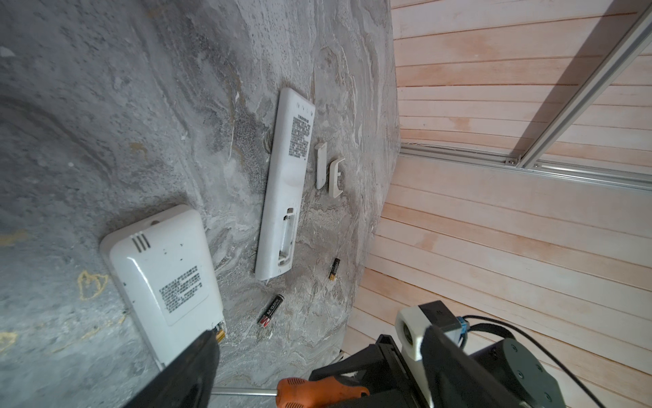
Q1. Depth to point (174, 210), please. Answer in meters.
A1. I'd estimate 0.152 meters.

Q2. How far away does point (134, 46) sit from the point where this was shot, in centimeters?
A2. It's roughly 11.9 centimeters from the lens.

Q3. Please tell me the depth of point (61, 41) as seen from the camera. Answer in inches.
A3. I'd say 3.8 inches.

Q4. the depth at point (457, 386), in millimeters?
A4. 70 millimeters, roughly.

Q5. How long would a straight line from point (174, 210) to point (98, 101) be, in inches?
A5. ~2.6 inches

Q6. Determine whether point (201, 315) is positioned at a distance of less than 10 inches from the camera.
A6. Yes

